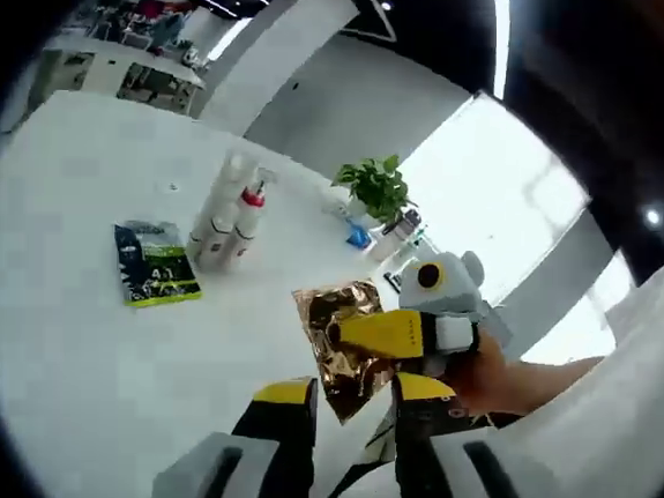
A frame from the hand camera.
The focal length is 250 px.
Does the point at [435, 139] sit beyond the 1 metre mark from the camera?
yes
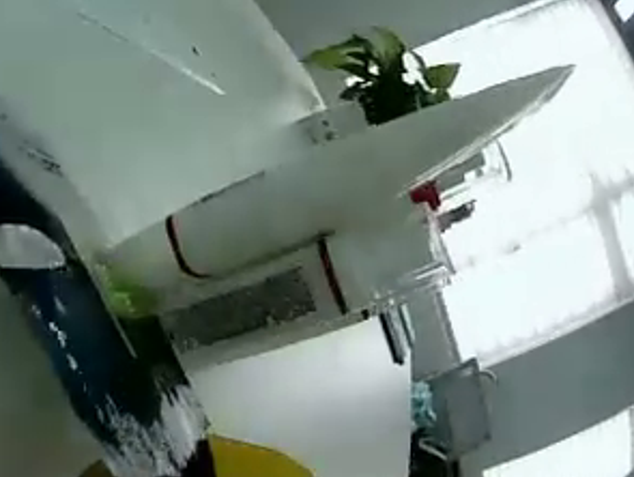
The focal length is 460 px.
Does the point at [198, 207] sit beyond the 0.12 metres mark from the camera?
yes
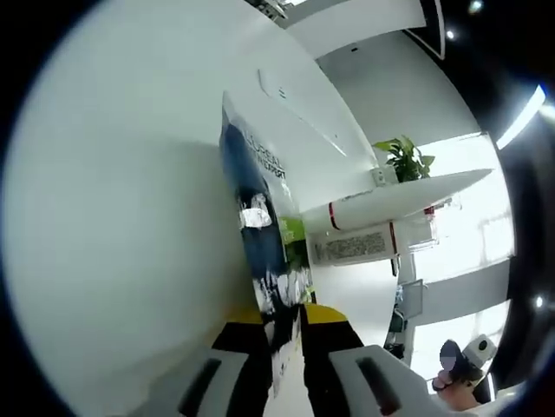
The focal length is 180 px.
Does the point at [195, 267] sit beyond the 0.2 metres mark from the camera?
no
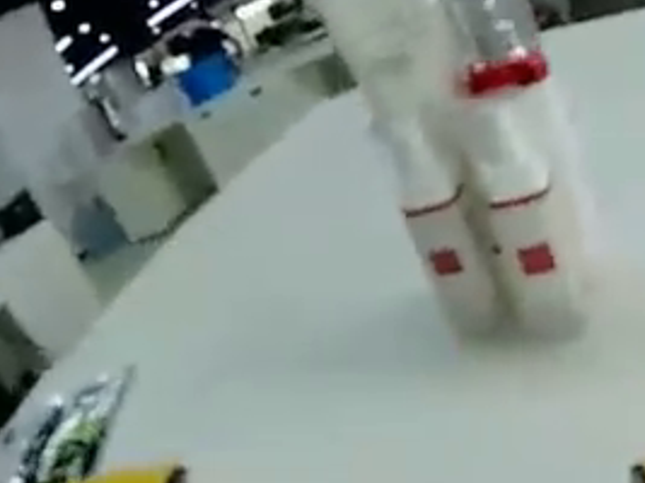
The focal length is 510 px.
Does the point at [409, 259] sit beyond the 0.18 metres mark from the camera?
yes
